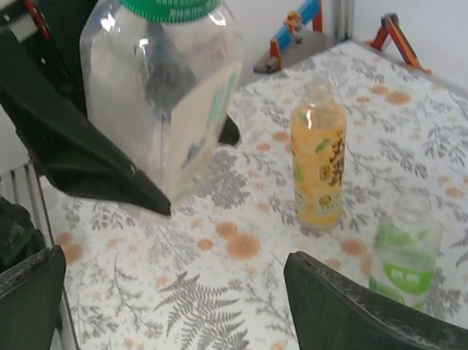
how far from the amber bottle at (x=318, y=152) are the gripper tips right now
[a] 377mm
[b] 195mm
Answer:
[a]
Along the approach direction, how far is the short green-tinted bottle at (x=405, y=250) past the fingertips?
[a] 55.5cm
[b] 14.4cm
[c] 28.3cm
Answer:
[b]
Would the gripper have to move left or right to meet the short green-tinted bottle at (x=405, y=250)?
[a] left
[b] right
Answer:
[b]
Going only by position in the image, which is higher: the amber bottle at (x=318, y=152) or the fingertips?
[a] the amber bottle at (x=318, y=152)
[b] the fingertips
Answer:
[a]
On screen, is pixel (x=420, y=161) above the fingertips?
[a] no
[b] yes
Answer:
[b]
